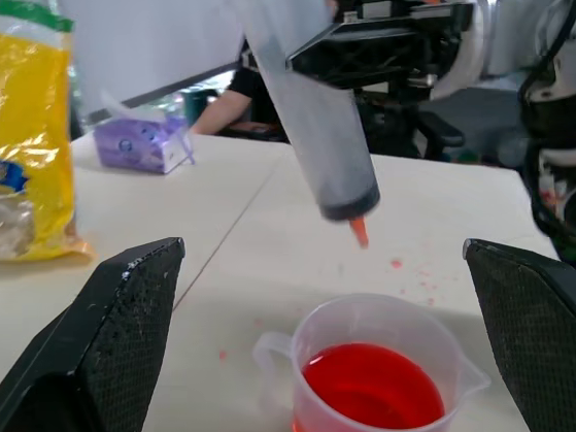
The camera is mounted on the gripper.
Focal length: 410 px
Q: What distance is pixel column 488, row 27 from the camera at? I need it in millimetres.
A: 237mm
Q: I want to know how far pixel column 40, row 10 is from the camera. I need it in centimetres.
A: 43.4cm
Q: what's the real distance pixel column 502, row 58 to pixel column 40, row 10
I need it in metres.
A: 0.457m
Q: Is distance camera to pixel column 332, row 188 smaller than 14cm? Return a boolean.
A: False
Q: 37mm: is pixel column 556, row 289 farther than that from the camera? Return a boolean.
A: True
